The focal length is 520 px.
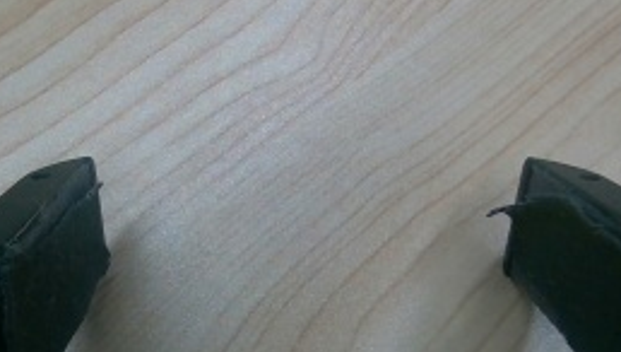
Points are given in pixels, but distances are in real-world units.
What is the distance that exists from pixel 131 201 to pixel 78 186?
0.025m

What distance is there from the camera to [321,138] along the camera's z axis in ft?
0.376

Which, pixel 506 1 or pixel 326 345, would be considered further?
pixel 506 1

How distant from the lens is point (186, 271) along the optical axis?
0.098 m

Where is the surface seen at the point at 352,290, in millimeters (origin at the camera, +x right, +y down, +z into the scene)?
(8, 22, 99)

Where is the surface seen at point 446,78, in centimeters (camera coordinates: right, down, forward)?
(3.1, -2.2, 12.5)

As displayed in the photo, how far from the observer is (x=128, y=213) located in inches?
4.04

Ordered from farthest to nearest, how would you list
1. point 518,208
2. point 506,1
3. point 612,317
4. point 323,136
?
1. point 506,1
2. point 323,136
3. point 518,208
4. point 612,317

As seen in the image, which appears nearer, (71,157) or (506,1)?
(71,157)

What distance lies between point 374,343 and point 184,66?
74mm

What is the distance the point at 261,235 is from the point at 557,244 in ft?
0.170

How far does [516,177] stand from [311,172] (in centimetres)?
4.3

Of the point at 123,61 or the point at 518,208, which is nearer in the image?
the point at 518,208

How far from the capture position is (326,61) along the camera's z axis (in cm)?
12.4

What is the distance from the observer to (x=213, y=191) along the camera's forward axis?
0.107 metres

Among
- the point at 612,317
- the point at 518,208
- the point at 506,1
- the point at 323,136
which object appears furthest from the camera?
the point at 506,1

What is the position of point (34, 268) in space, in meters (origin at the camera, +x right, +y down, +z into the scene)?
(-0.036, 0.012, 0.064)

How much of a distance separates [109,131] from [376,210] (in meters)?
0.060

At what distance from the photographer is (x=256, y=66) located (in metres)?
0.122

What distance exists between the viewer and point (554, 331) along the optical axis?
99 millimetres

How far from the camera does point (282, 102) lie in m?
0.118

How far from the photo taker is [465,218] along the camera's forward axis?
10.9 cm
